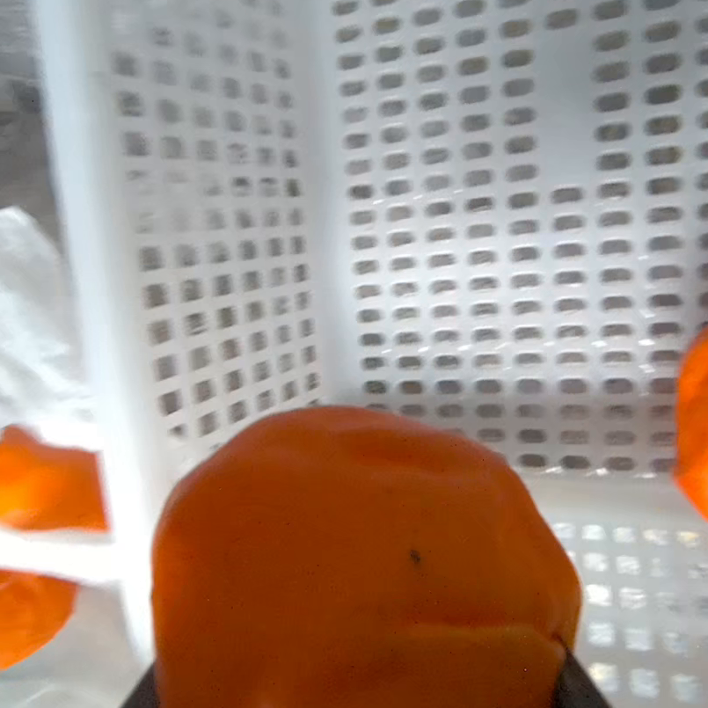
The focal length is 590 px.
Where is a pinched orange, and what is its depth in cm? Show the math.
Pixel: (366, 585)
Opposite edges: (156, 640), (572, 640)
Span in pixels = 572 - 156 = 416 px
True span ≈ 5.5 cm
Depth = focal length × true span / span in pixels = 590 × 5.5 / 416 = 7.8 cm
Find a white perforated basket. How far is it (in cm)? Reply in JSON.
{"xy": [489, 94], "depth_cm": 22.3}
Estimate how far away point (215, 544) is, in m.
0.078
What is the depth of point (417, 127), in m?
0.230
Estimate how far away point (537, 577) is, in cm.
8.2
